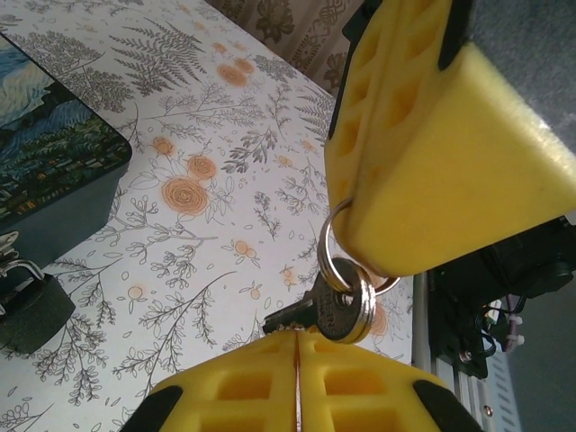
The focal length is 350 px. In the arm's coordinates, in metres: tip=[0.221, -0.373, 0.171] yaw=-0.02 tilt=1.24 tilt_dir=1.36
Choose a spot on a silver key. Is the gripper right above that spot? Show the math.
Silver key: at (342, 310)
Going straight down, the gripper lands at: (297, 344)
Offset right in the image ≈ -0.006 m, ignoring height (the point only appears right of the landing spot because of the viewpoint)
Offset up in the image ≈ -0.004 m
Image right, in the arm's axes = (cos(yaw), sin(yaw)) = (cos(-0.02), sin(-0.02)) = (1.000, -0.020)
Image up, in the arm's axes = (-sin(yaw), cos(yaw)) = (0.020, 1.000)
Move = offset right × image right + offset up × image up = -0.006 × (1.000, -0.020) + (-0.004) × (0.020, 1.000) = (-0.006, -0.004) m
Goal = tip + move = (0.221, -0.373) + (-0.006, -0.004) = (0.215, -0.377) m
Distance to move = √((-0.006)² + (-0.004)²) = 0.007 m
Lined up (within 0.02 m)? 0.007 < 0.02, so yes
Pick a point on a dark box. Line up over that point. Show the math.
Dark box: at (54, 172)
Going straight down, the gripper lands at: (297, 344)
Offset right in the image ≈ -0.094 m
Offset up in the image ≈ 0.093 m
Image right, in the arm's axes = (cos(yaw), sin(yaw)) = (cos(-0.02), sin(-0.02)) = (1.000, -0.020)
Image up, in the arm's axes = (-sin(yaw), cos(yaw)) = (0.020, 1.000)
Move = offset right × image right + offset up × image up = -0.094 × (1.000, -0.020) + 0.093 × (0.020, 1.000) = (-0.092, 0.095) m
Goal = tip + move = (0.221, -0.373) + (-0.092, 0.095) = (0.129, -0.278) m
Distance to move = √((-0.092)² + 0.095²) = 0.132 m
Lined up to begin with (within 0.02 m)? 0.132 ≥ 0.02, so no
